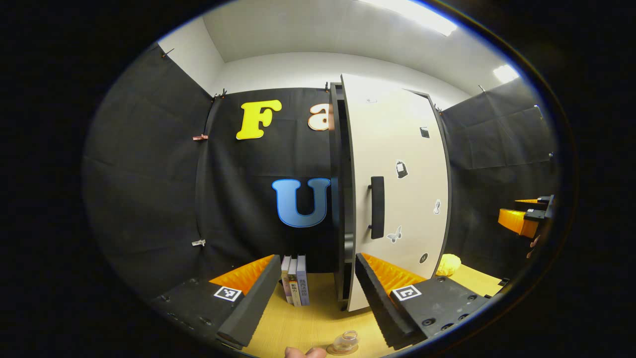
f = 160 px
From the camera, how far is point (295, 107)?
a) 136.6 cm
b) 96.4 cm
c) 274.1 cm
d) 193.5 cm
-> b) 96.4 cm
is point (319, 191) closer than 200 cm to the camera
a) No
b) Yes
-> b) Yes
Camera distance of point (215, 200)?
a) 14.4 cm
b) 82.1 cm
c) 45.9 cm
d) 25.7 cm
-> b) 82.1 cm
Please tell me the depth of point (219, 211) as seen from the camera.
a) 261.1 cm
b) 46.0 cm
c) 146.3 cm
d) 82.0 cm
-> d) 82.0 cm
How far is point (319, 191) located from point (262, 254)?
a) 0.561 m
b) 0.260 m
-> a) 0.561 m
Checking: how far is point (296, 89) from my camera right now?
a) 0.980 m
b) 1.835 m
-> a) 0.980 m
